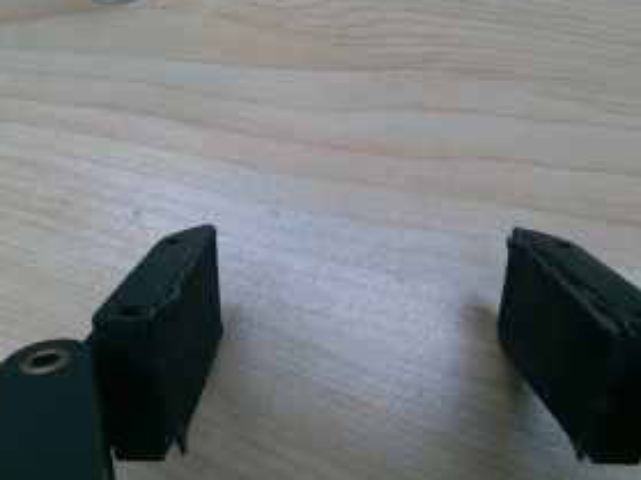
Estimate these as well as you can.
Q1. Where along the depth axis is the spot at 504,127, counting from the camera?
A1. 135mm

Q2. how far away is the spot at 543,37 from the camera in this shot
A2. 153mm

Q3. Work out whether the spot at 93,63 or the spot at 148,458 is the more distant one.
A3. the spot at 93,63

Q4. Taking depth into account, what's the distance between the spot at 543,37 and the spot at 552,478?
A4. 126mm

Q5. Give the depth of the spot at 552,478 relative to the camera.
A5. 92mm

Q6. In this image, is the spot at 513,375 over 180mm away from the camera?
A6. no

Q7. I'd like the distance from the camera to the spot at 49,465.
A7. 47mm

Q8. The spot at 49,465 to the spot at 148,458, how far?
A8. 24mm

